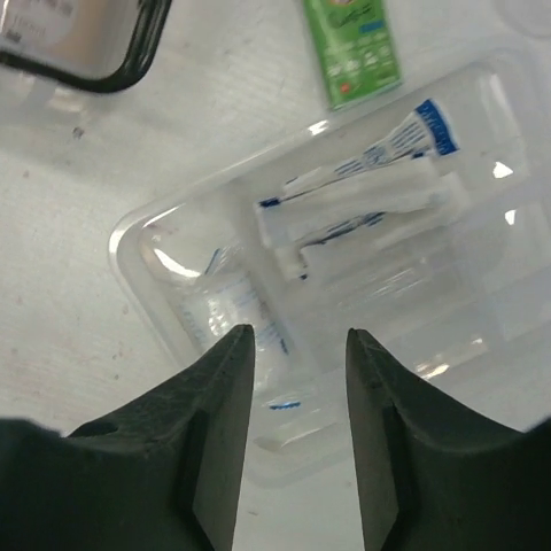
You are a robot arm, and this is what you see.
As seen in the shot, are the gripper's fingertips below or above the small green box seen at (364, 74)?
The gripper's fingertips appear below the small green box seen at (364, 74) in the shot.
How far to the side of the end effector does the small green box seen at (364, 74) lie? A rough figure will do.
1 inch right or so.
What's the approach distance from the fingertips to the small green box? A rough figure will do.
The small green box: 5 inches.
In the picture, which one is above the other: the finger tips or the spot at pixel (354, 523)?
The finger tips appear above the spot at pixel (354, 523) in the picture.
